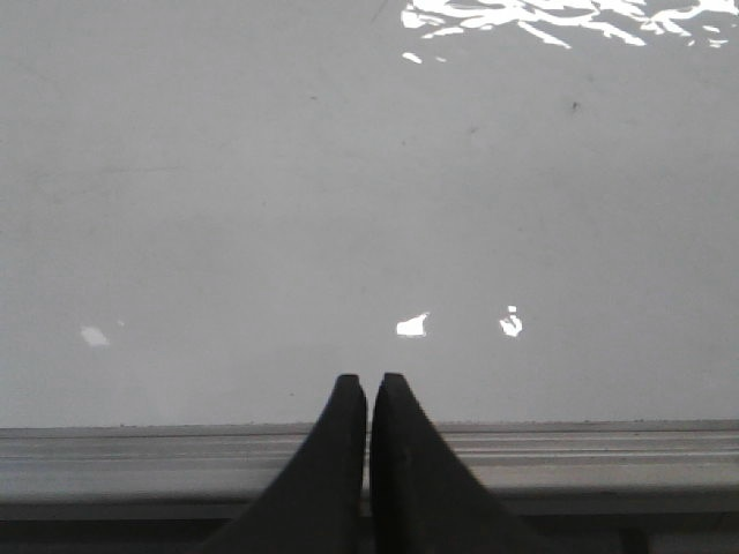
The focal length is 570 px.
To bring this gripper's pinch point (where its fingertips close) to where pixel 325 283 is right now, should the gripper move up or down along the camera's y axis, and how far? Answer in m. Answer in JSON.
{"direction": "up", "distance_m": 0.024}

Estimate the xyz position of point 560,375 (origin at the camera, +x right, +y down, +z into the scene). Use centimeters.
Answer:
(5.6, 3.6, 16.8)

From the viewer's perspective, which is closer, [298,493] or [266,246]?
[298,493]

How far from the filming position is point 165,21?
0.578 ft

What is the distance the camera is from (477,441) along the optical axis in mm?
167

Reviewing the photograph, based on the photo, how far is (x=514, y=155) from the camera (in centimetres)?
17.2

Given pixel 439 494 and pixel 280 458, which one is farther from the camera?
pixel 280 458

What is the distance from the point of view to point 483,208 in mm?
172

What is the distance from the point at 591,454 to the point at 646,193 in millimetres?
78

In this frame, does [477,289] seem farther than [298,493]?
Yes

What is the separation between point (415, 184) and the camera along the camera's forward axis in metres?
0.17

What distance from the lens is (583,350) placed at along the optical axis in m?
0.17

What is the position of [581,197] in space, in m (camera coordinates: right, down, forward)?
(0.063, -0.017, 0.171)

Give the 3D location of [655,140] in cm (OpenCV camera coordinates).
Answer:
(8.5, -3.4, 17.2)

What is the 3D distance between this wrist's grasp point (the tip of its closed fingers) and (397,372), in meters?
0.05

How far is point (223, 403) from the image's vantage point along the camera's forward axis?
0.17 m

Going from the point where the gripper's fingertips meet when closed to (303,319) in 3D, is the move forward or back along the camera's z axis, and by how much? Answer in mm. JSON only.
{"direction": "forward", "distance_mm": 54}

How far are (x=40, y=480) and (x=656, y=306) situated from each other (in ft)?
0.59

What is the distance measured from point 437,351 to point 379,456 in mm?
76

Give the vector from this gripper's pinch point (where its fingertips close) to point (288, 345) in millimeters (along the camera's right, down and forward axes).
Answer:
(-24, -6, 53)

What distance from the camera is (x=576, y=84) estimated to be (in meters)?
0.17

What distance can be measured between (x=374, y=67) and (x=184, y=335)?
0.10 metres

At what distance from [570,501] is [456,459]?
0.318ft

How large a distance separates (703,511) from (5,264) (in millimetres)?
214

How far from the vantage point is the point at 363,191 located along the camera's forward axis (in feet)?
0.56
